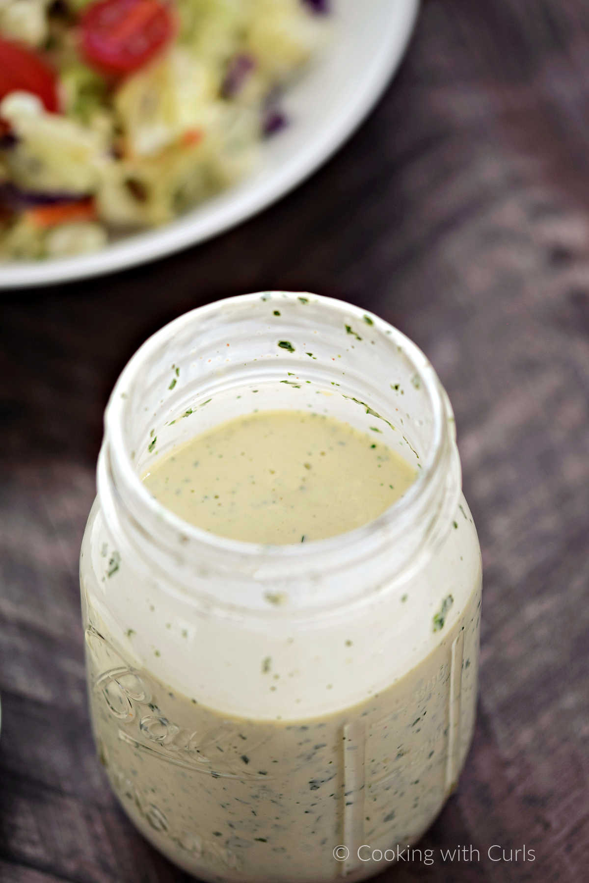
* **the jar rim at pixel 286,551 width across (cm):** 7
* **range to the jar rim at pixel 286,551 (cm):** 30
